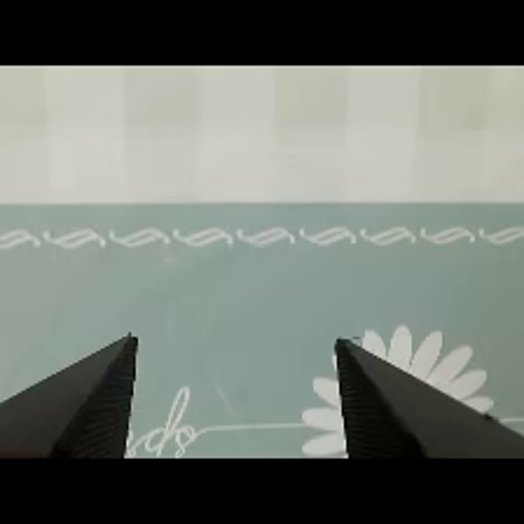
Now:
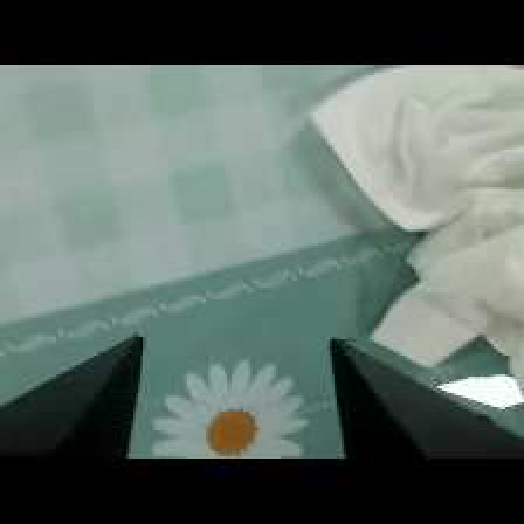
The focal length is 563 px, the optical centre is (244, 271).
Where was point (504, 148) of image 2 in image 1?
out of view
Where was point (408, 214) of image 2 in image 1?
out of view
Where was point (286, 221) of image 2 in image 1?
out of view
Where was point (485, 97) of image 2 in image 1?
out of view
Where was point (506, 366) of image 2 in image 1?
out of view
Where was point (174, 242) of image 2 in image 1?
[400, 152]
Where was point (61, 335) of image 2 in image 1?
[237, 229]
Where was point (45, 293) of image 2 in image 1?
[234, 172]
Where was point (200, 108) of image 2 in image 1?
out of view
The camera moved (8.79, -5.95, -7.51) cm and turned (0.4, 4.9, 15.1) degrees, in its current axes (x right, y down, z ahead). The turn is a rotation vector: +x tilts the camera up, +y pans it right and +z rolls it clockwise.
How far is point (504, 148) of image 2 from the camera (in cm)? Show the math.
Match in image 1: out of view, so can't triangulate
Depth ≈ 43.1 cm
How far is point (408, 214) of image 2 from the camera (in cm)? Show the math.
Match in image 1: out of view, so can't triangulate
Depth ≈ 42.3 cm
